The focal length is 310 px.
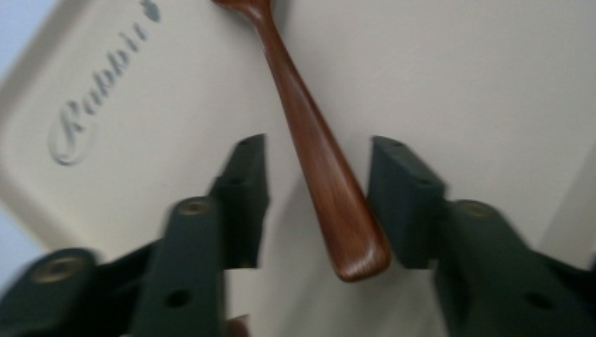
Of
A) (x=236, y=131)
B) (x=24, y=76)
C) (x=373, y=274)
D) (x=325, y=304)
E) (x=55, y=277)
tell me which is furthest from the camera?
(x=24, y=76)

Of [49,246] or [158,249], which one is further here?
[49,246]

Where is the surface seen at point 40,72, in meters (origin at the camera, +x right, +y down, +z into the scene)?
(-0.150, -0.056, 0.176)

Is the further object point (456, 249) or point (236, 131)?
point (236, 131)

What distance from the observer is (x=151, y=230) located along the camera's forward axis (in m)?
0.14

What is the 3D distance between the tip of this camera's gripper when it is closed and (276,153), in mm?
28

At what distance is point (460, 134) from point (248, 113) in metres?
0.09

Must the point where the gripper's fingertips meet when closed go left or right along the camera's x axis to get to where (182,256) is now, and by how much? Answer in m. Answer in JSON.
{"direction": "left", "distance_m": 0.028}

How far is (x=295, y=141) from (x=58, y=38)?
170mm

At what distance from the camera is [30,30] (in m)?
0.20

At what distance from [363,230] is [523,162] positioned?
68 mm

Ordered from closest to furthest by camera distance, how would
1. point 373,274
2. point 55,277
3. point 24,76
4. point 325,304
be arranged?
point 55,277
point 373,274
point 325,304
point 24,76

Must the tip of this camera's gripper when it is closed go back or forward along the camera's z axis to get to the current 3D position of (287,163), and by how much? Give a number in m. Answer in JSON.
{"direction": "forward", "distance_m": 0.022}

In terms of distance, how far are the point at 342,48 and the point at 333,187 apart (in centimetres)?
7.2

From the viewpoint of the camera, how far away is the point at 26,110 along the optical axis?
17.4 centimetres

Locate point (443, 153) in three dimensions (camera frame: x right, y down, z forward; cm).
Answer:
(5.5, -0.6, 11.6)

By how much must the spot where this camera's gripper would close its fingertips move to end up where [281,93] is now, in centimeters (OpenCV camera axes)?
(-1.1, -2.3, 0.5)

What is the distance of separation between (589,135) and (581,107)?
0.01 metres

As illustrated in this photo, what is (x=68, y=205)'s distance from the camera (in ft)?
0.50

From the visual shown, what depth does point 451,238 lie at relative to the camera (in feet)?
0.22

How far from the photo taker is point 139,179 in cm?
14.5

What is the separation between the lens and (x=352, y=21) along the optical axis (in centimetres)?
13.8

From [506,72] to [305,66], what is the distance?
8.1cm

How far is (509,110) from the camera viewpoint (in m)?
0.11

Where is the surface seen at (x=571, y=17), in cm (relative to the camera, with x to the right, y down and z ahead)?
(10.5, -5.8, 11.7)

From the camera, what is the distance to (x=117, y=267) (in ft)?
0.22

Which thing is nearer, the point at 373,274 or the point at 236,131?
the point at 373,274
